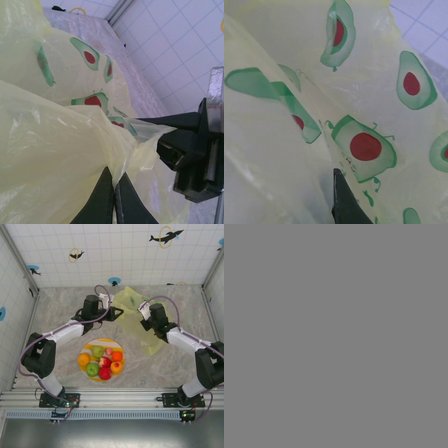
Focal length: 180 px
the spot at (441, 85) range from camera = 369 mm
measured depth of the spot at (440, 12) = 351 mm
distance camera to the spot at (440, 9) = 346 mm
